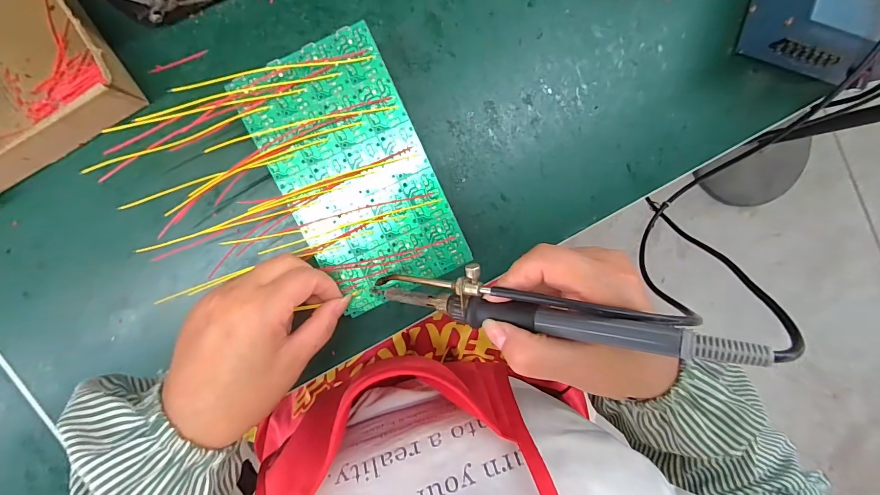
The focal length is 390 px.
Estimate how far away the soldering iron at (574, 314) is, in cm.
20.9
